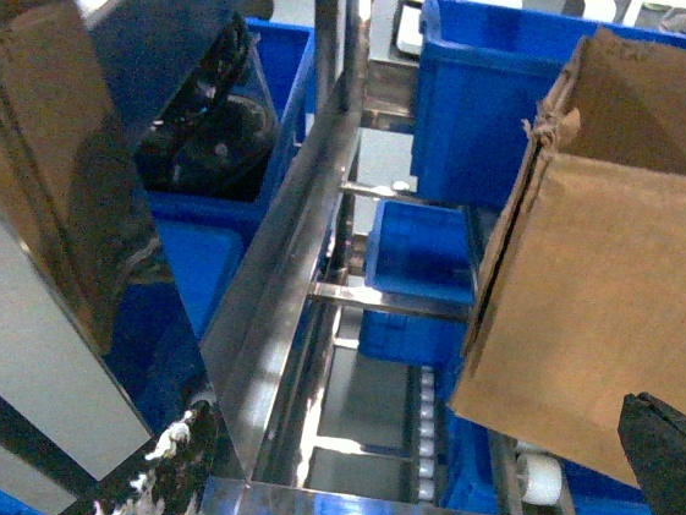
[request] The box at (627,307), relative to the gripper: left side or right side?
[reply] right
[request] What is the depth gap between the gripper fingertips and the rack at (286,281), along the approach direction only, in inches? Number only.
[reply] 13.5
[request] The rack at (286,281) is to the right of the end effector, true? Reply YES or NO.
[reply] NO
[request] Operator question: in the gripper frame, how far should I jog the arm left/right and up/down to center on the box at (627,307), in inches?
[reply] 4.3 to the right / 2.0 down
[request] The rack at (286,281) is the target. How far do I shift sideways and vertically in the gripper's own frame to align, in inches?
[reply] 3.9 to the left / 6.0 down
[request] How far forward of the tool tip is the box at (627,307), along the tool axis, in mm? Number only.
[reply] 128
